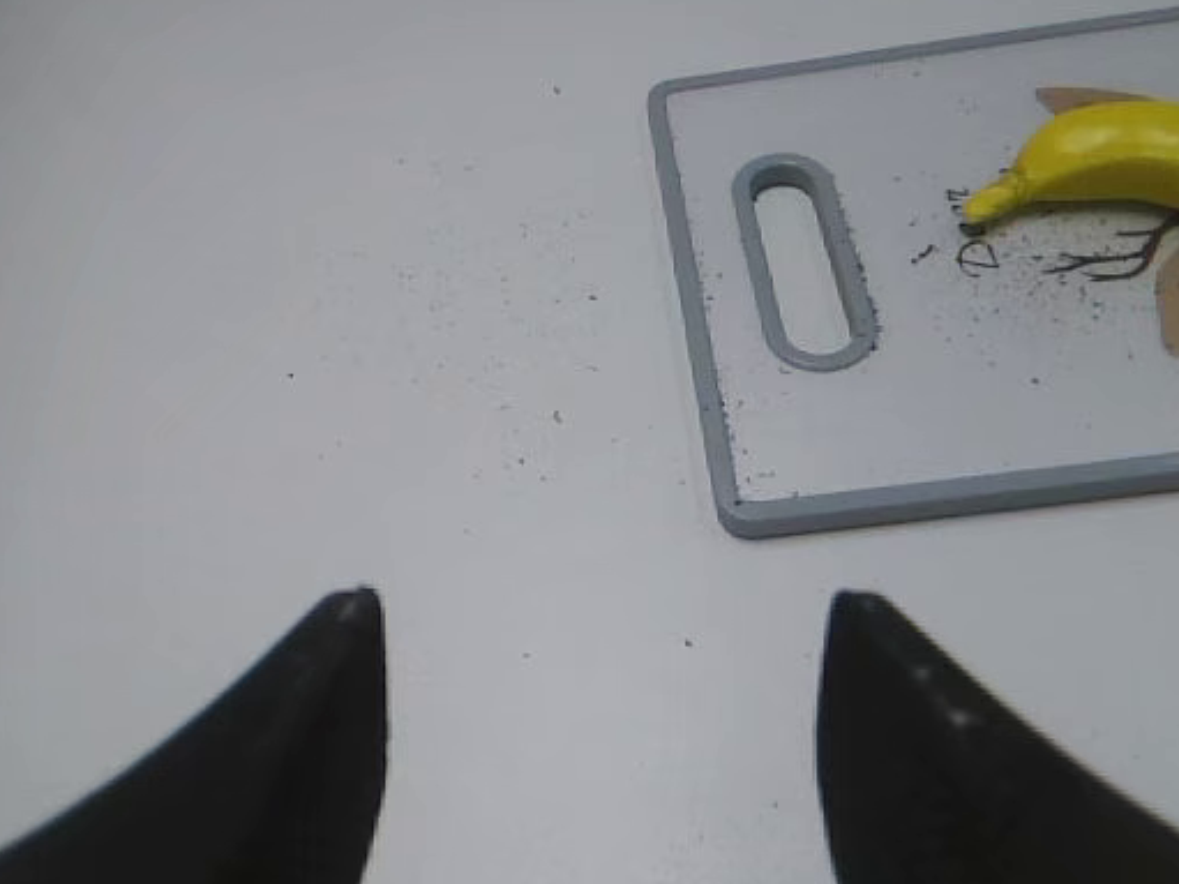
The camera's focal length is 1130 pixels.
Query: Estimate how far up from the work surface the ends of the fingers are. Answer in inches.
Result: about 8.6in
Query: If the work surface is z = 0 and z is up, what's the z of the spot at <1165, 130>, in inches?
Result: about 1.4in
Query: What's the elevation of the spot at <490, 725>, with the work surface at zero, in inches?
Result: about 0.0in
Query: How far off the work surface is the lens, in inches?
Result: about 13.1in
